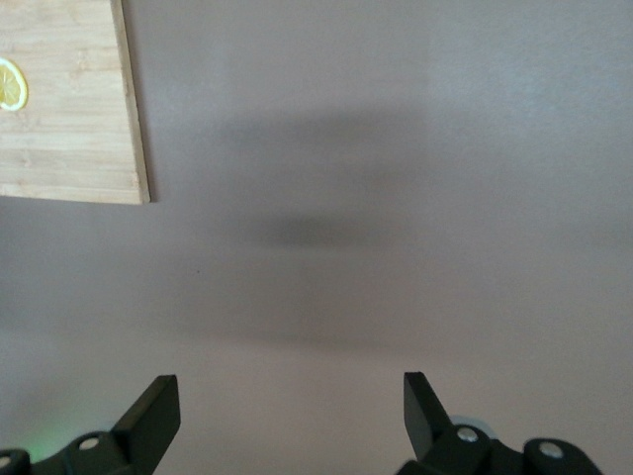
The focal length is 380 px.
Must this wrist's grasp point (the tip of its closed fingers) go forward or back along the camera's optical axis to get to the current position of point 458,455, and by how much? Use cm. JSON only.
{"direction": "back", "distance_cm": 6.9}

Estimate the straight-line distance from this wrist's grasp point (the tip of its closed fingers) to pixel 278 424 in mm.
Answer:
427

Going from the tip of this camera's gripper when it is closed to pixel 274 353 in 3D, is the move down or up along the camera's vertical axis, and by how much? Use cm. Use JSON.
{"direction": "down", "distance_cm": 9.0}

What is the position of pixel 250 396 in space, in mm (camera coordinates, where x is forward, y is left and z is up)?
(535, 96, -221)

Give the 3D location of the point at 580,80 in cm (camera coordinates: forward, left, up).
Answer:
(31.8, -21.9, 13.3)

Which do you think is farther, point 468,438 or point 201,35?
point 201,35

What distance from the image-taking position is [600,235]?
1.149 feet

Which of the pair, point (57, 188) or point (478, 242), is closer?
point (478, 242)

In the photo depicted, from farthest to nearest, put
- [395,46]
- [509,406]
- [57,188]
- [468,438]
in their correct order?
[57,188]
[509,406]
[395,46]
[468,438]

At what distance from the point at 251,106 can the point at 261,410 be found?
0.41 metres

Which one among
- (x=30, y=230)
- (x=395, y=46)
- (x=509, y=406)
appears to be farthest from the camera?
(x=30, y=230)

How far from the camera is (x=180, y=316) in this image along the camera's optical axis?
52.5cm

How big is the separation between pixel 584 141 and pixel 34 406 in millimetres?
925

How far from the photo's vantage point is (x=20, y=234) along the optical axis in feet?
1.85

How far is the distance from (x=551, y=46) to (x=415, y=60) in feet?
0.36

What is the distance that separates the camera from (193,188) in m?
0.46

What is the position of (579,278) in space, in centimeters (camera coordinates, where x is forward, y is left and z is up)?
(36.7, -25.2, -3.8)

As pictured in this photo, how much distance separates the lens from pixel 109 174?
0.46 m

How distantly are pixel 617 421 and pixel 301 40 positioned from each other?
509mm

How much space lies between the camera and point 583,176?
0.34 meters

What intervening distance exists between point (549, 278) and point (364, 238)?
0.613 feet

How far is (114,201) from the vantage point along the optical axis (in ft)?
1.56

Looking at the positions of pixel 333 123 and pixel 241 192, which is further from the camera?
pixel 241 192

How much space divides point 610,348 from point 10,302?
833mm

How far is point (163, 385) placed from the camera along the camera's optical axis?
0.14 meters

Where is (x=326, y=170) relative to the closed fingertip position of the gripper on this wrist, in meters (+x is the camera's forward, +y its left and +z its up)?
(0.240, -0.019, 0.132)

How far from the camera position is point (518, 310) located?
39.3cm
